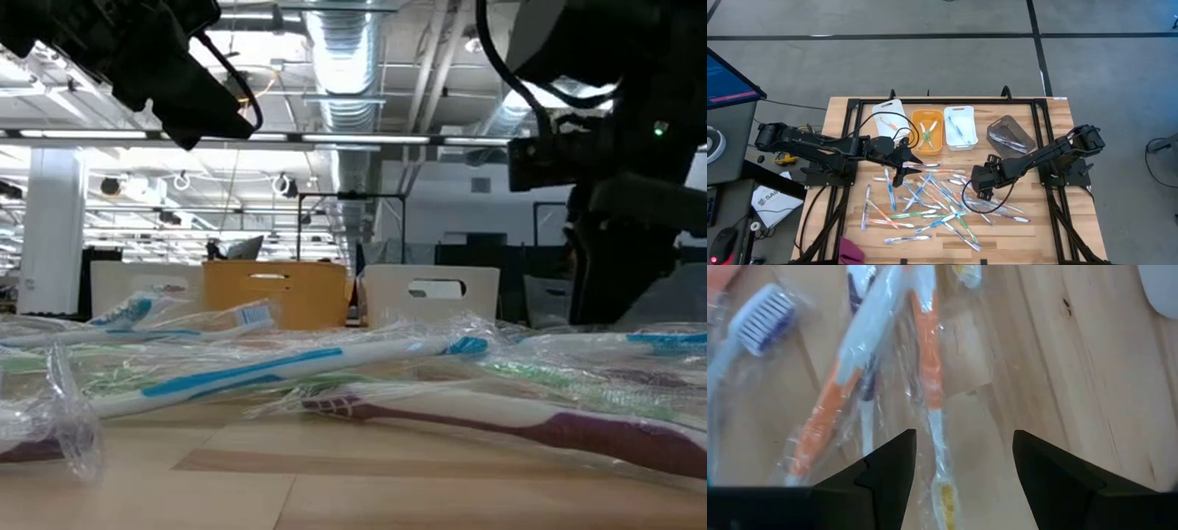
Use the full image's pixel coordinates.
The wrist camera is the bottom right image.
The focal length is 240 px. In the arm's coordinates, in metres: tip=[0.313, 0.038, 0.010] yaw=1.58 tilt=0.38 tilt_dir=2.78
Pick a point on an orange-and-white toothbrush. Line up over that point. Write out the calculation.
Orange-and-white toothbrush: pixel (930, 391)
Where the gripper would land: (955, 432)
Gap right in the picture ≈ -0.014 m
Gap up in the picture ≈ 0.022 m
Picture right, in the arm's axes = (cos(yaw), sin(yaw)) = (cos(1.58), sin(1.58)) = (-0.009, 1.000)
Picture up, in the arm's axes = (-sin(yaw), cos(yaw)) = (-1.000, -0.009)
Move = gap right × picture right + gap up × picture up = -0.014 × (-0.009, 1.000) + 0.022 × (-1.000, -0.009) = (-0.022, -0.014) m
Target = tip + move = (0.313, 0.038) + (-0.022, -0.014) = (0.291, 0.024) m
Distance to move = √((-0.022)² + (-0.014)²) = 0.026 m
Lined up already (within 0.02 m)? 0.026 ≥ 0.02, so no
